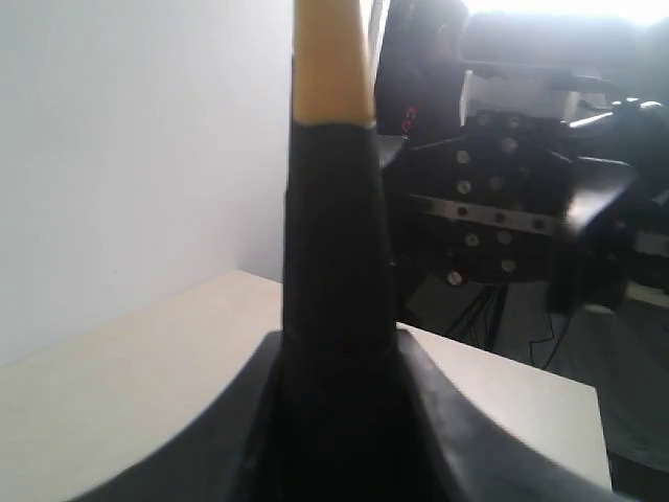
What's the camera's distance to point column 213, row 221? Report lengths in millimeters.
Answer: About 990 mm from the camera.
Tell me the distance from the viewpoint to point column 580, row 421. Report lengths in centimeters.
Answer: Depth: 73.5 cm.
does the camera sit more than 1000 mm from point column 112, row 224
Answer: No
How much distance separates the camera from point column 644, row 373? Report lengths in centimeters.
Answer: It's about 180.3 cm away.
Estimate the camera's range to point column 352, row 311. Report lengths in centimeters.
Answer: 8.1 cm.
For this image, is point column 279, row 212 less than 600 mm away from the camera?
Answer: No
